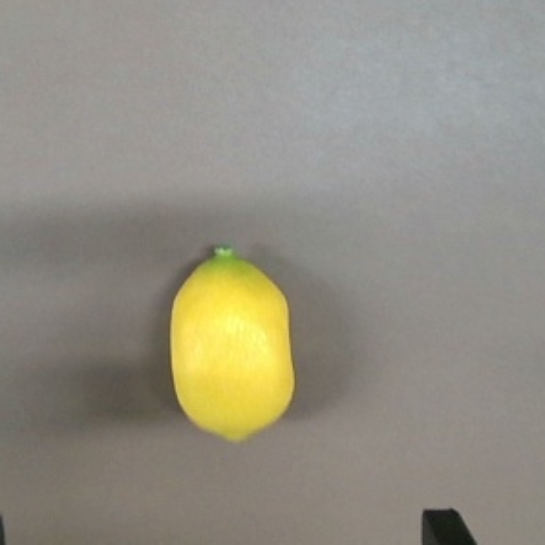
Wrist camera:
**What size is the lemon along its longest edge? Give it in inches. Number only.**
3.6

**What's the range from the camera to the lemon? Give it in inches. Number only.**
12.0

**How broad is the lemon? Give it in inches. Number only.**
2.1

